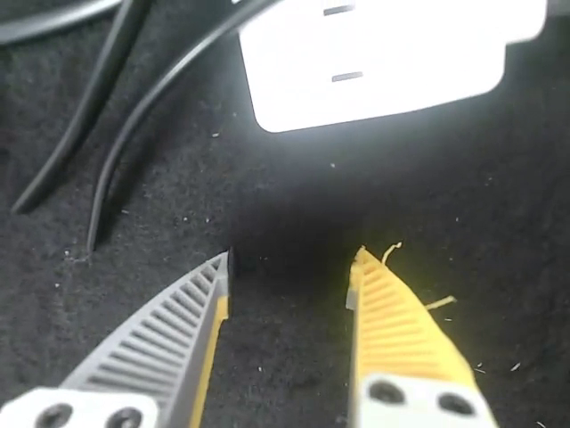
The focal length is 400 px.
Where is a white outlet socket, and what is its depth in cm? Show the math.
Pixel: (383, 58)
Opposite edges: (246, 71), (542, 25)
Size in pixels = sqrt((542 - 246)^2 + (71 - 25)^2) = 300 px
Actual size: about 5.7 cm
Distance = focal length * actual size / size in pixels = 400 * 5.7 / 300 = 7.6 cm
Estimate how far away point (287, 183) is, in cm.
11.3
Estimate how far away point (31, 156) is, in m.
0.108
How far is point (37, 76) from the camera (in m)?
0.100
